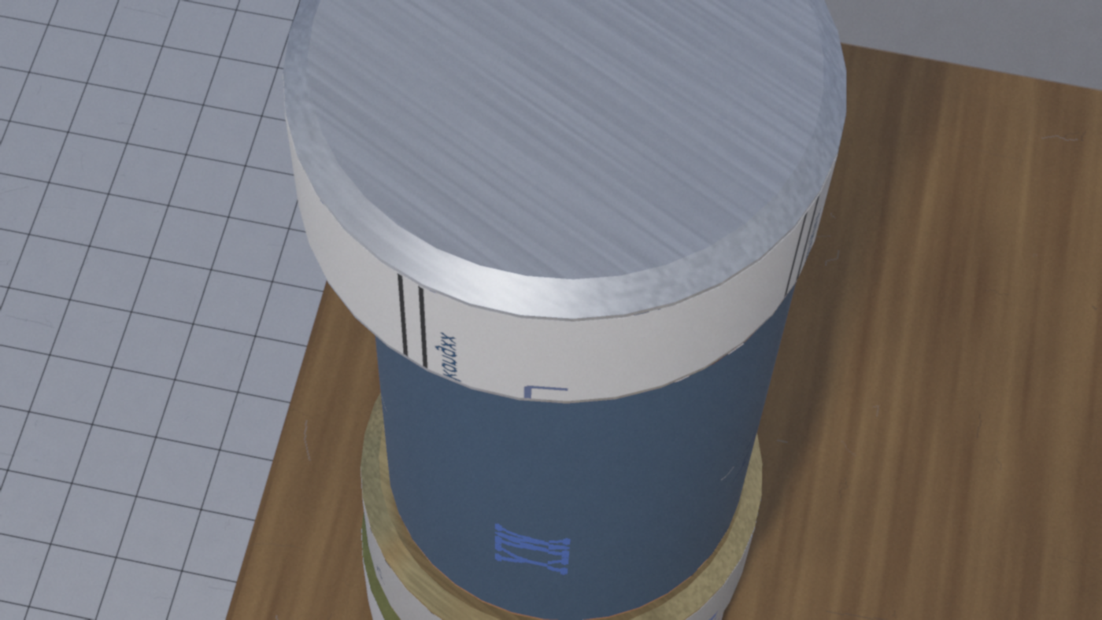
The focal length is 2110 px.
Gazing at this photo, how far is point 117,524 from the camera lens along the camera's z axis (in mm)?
1253

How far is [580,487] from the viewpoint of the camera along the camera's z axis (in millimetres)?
362

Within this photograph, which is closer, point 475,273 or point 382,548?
point 475,273

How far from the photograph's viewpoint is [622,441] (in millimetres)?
348

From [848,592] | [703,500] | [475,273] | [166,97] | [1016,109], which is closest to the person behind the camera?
[475,273]

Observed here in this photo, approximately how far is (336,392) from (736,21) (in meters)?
0.232

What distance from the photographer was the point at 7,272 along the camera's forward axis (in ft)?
4.377

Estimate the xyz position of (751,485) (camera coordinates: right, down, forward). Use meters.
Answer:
(0.042, 0.037, 0.442)

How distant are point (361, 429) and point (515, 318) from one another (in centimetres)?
22.9

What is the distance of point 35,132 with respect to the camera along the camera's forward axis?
1.386 metres

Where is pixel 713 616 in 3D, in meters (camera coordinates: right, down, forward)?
(0.035, 0.065, 0.448)

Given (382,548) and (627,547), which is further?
(382,548)

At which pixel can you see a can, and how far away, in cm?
[563,178], 30.4 cm

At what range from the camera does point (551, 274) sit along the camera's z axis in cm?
29.6

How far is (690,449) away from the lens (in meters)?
0.361

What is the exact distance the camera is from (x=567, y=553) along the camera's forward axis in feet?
1.275

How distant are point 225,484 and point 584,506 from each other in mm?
923

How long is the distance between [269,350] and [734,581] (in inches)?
35.16
